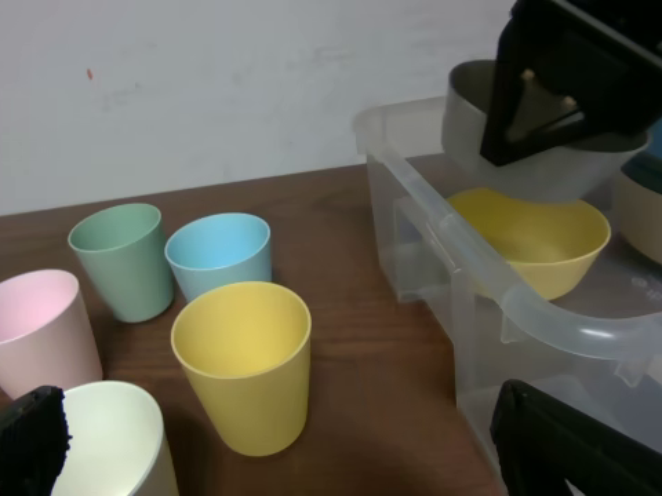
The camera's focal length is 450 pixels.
Exercise: find the lateral displacement from the fingertips to the yellow cup seen at (242, 329).
Left by 0.018 meters

How far forward until the jaws are level with the yellow cup seen at (242, 329)?
0.162 meters

Gripper needs to go left or right to reach the container seen at (606, 345)?
Right

So how far away from us is the container seen at (606, 345) in this picture?
0.141 meters

Is the yellow bowl seen at (550, 236) right of the gripper or left of it?
Right

Quick check: fingertips to the yellow bowl seen at (550, 236), along the approach axis, how far?
0.255 meters

